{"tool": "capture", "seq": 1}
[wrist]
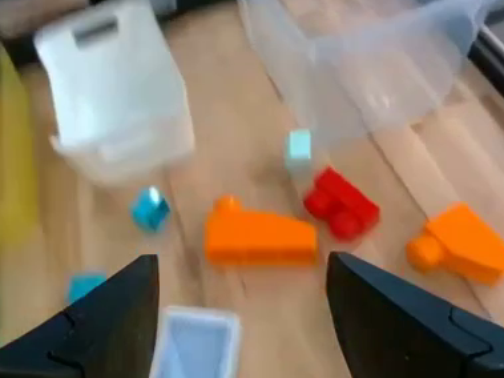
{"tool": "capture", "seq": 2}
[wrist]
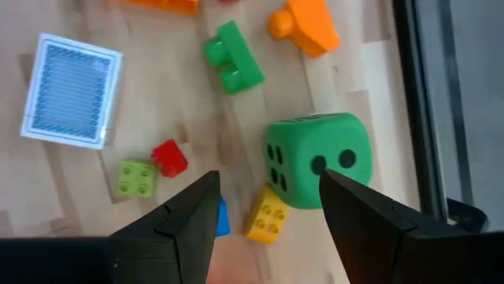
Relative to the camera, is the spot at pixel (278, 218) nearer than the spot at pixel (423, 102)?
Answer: Yes.
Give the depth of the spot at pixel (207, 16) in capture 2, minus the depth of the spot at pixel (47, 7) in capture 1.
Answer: -376 mm.
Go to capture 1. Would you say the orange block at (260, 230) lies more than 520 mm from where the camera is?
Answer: No.
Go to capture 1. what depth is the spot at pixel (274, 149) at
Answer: 457 mm.
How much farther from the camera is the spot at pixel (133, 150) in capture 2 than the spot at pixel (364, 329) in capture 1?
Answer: 169 mm.
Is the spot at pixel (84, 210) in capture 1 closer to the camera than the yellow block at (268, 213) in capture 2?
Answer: No.
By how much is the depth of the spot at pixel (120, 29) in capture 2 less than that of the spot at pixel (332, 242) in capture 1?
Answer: 145 mm.
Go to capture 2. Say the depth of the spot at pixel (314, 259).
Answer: 308 mm.
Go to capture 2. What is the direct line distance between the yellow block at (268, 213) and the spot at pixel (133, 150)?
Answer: 152 mm.
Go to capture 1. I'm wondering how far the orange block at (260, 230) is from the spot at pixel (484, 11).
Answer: 236 mm.
